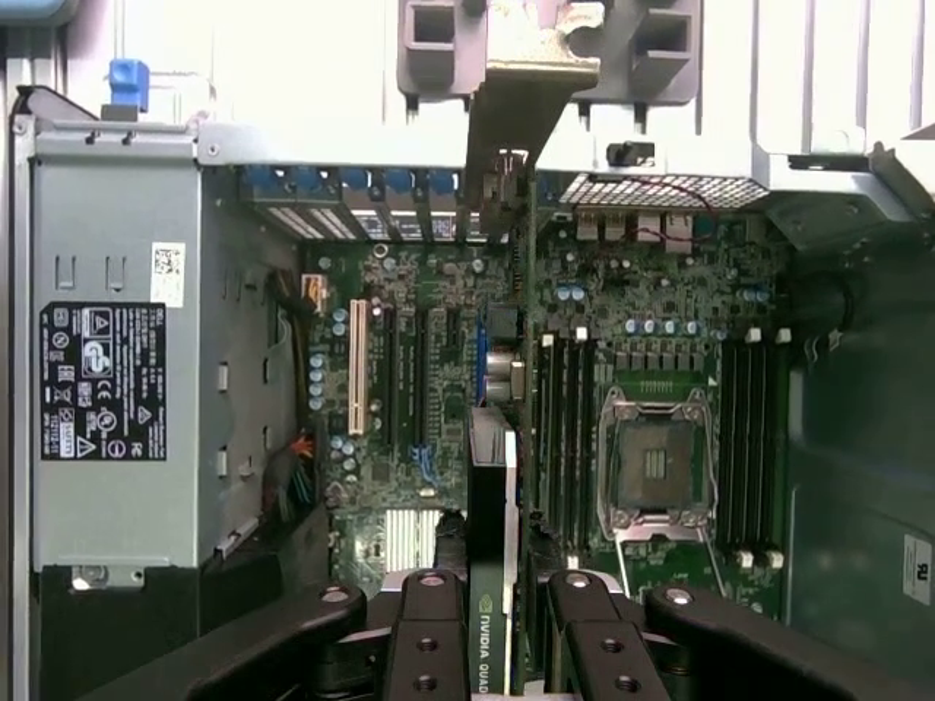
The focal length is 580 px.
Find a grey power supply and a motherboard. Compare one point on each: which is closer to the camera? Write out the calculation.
Grey power supply: pixel (119, 396), depth: about 23.1 cm
Motherboard: pixel (585, 380), depth: about 38.1 cm
Comparison: 23.1 < 38.1
Answer: grey power supply
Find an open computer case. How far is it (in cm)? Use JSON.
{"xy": [848, 440], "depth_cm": 33.0}
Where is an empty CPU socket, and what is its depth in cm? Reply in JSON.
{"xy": [653, 465], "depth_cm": 38.3}
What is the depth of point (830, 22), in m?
0.404
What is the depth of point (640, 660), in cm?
8.0
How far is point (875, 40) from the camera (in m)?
0.405
